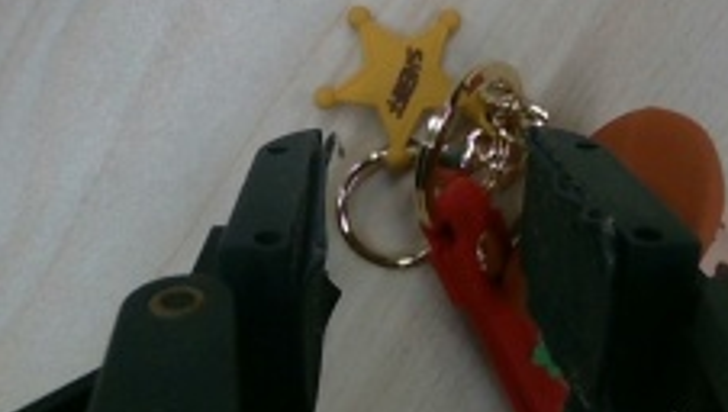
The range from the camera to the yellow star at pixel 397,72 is 12 cm.
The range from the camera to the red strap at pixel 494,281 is 11 cm.
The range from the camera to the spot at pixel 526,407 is 12 cm.
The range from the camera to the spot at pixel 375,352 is 14 cm.
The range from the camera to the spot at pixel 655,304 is 7 cm.
